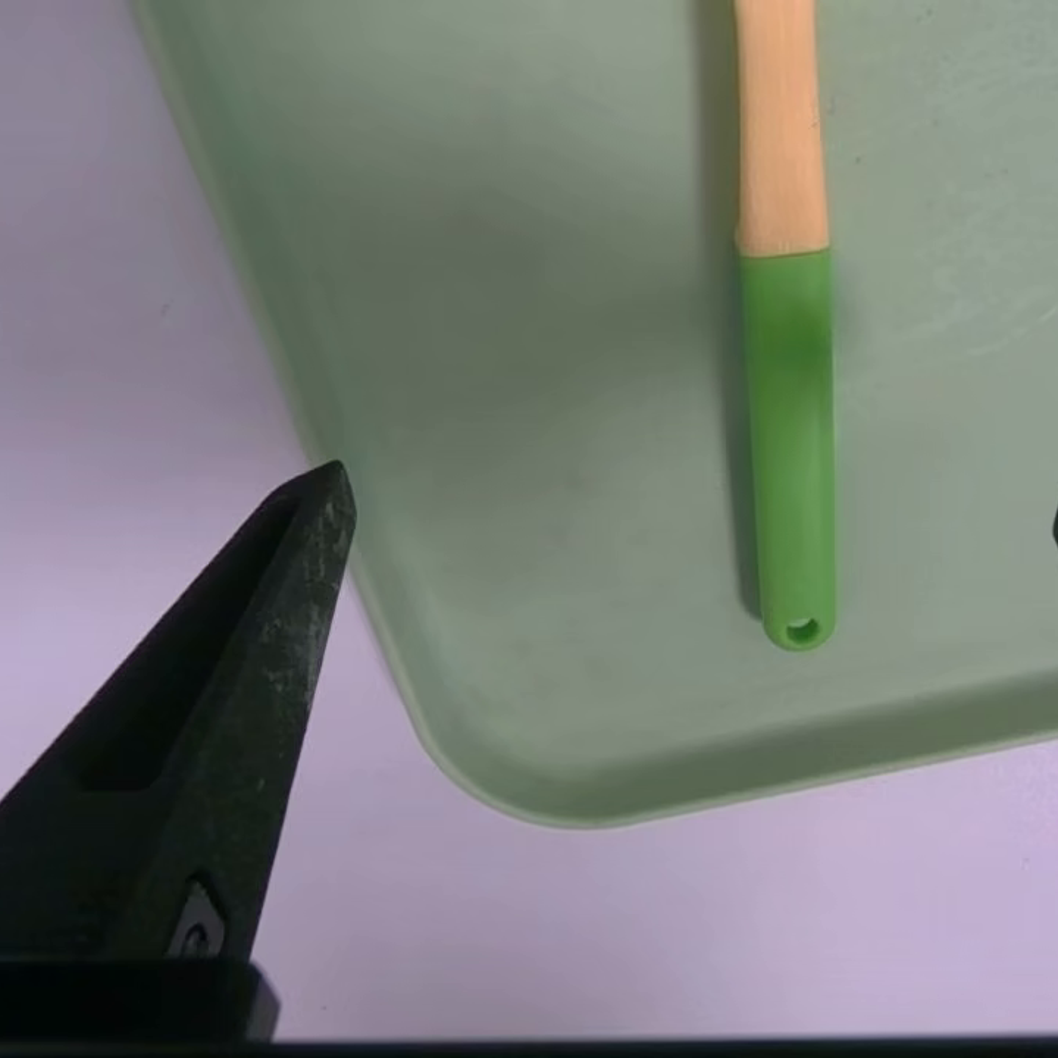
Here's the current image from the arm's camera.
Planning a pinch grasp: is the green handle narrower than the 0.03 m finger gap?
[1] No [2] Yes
[2] Yes
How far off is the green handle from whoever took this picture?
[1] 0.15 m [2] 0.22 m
[1] 0.15 m
